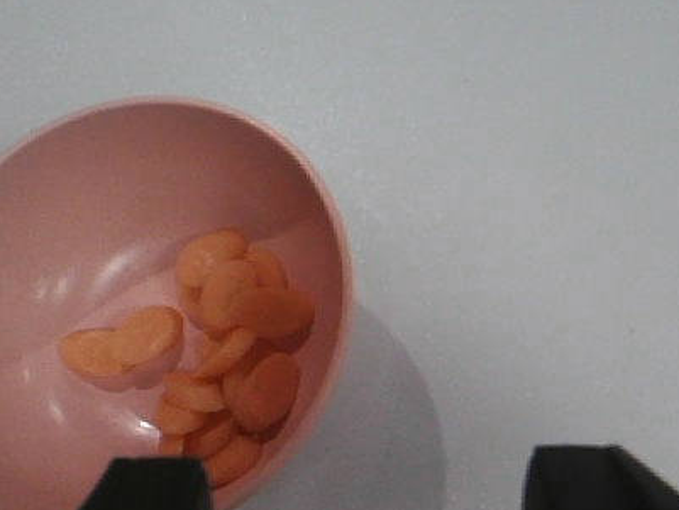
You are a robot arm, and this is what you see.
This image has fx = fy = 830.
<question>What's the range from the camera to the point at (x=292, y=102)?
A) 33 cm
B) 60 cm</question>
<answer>A</answer>
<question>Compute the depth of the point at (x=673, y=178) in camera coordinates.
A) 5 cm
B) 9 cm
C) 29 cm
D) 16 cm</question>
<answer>C</answer>
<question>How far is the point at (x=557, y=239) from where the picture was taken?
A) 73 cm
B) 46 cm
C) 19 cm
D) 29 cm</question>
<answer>D</answer>
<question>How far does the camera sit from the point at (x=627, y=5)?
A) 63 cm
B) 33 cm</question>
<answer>B</answer>
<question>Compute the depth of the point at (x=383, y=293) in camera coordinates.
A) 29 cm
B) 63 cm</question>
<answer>A</answer>
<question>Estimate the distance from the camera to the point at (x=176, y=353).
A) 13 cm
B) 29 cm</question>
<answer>B</answer>
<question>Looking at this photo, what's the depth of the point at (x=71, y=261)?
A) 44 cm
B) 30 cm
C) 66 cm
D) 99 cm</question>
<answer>B</answer>
